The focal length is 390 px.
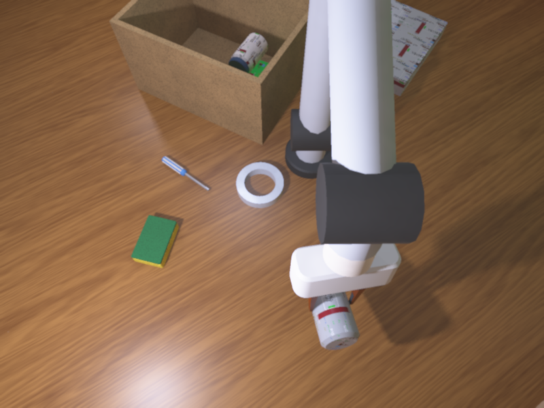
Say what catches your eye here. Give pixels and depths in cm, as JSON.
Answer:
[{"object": "sponge", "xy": [155, 241], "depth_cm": 85.5}, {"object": "jar", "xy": [249, 53], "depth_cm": 103.5}, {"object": "screwdriver", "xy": [181, 171], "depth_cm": 95.3}]

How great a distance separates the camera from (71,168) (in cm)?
97.3

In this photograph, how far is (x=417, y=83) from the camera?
1104 mm

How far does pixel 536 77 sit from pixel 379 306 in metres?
0.844

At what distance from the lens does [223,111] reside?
967 millimetres

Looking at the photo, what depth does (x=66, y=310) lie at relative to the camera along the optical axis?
81.9 centimetres

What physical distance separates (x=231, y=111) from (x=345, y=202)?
0.612 metres

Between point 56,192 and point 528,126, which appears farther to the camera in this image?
point 528,126

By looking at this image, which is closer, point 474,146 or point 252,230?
point 252,230

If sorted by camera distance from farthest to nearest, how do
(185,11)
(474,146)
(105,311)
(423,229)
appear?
(185,11), (474,146), (423,229), (105,311)

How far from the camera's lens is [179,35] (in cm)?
112.9

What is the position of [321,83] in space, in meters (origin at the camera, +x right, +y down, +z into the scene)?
(0.093, -0.225, 0.721)

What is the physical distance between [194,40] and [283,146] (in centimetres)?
46.8

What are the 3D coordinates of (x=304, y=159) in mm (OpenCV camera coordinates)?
(80, -107, 935)

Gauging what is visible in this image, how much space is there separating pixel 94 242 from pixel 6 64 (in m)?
0.662

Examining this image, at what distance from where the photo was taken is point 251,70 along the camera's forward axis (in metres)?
1.062

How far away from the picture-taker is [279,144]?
1010 mm

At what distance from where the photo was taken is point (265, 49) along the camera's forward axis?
3.535ft
